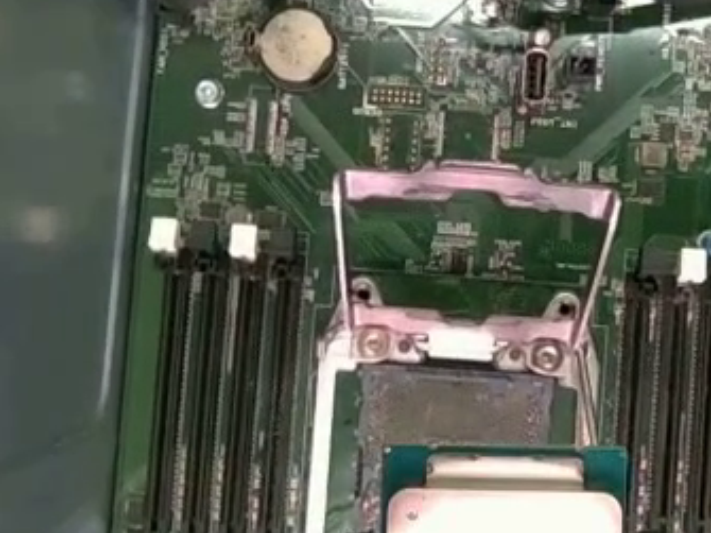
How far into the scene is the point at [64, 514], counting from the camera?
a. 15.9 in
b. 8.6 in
b.
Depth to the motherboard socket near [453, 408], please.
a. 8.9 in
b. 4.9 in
a.
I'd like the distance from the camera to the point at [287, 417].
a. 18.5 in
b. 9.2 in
b.
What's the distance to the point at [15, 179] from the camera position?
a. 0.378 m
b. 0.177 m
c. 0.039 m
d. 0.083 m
b.
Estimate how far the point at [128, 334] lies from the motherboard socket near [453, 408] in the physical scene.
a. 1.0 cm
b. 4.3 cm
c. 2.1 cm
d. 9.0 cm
d.
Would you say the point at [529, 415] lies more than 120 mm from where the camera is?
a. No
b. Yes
b.
